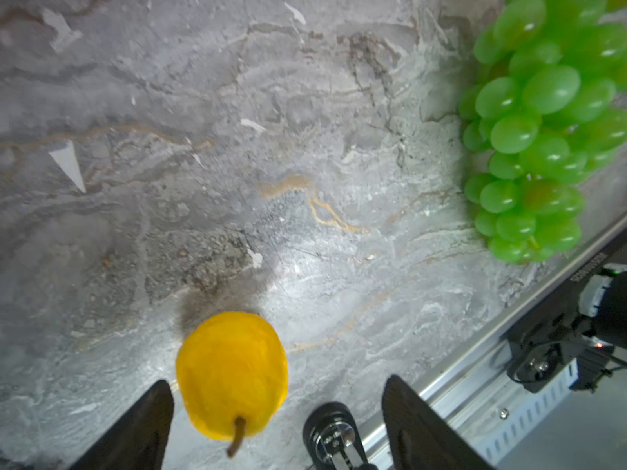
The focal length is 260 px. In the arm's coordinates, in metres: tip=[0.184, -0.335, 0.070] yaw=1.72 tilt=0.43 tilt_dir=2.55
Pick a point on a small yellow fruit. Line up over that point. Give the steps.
Small yellow fruit: pixel (232, 374)
Going straight down, the gripper lands at: (266, 376)
Offset right in the picture ≈ -0.013 m
Offset up in the picture ≈ 0.003 m
Picture right, in the arm's axes = (cos(yaw), sin(yaw)) = (cos(1.72), sin(1.72)) = (-0.149, 0.989)
Picture up, in the arm's axes = (-sin(yaw), cos(yaw)) = (-0.989, -0.149)
Move = offset right × picture right + offset up × picture up = -0.013 × (-0.149, 0.989) + 0.003 × (-0.989, -0.149) = (-0.001, -0.013) m
Target = tip + move = (0.184, -0.335) + (-0.001, -0.013) = (0.183, -0.348) m
Distance to move = √((-0.001)² + (-0.013)²) = 0.013 m
Already lined up (within 0.02 m)? 0.013 < 0.02, so yes
